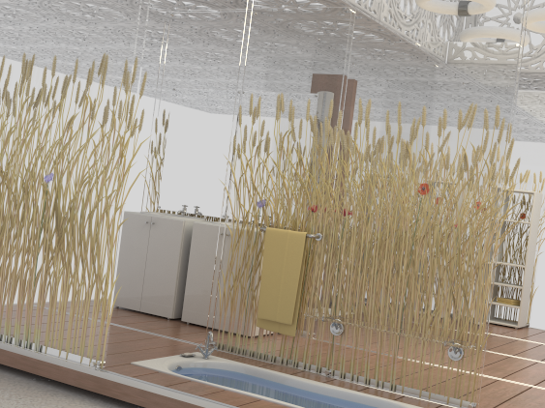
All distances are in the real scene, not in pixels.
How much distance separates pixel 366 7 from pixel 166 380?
100 inches

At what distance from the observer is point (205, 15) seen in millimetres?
7394

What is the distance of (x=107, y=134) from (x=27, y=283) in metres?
1.01

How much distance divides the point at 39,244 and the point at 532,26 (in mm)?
5651

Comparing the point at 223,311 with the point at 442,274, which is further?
the point at 223,311

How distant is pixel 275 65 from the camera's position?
5603 millimetres

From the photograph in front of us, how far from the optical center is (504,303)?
9533mm

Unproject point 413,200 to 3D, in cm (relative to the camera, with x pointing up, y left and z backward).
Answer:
(2, -82, -511)

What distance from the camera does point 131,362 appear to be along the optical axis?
4.95 m

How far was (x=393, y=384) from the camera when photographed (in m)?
5.10

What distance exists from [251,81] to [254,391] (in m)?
2.04

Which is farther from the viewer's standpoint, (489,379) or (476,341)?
(489,379)

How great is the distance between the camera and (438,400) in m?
4.98

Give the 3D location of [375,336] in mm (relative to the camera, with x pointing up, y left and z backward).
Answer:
(-791, -605, -5175)

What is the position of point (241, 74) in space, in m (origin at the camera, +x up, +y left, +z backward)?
(0.86, 0.21, -5.72)

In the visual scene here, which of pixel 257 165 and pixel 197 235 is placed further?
pixel 197 235

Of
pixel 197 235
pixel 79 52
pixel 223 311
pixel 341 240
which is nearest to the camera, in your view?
pixel 79 52

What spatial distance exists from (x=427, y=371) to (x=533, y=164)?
5.30 meters

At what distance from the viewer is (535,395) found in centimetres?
565

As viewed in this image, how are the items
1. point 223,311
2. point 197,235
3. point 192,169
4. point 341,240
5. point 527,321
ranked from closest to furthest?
point 341,240 → point 223,311 → point 197,235 → point 192,169 → point 527,321

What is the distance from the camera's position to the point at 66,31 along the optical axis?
4831 mm

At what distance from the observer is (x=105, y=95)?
4.66m

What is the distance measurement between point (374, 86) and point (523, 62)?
5209 mm
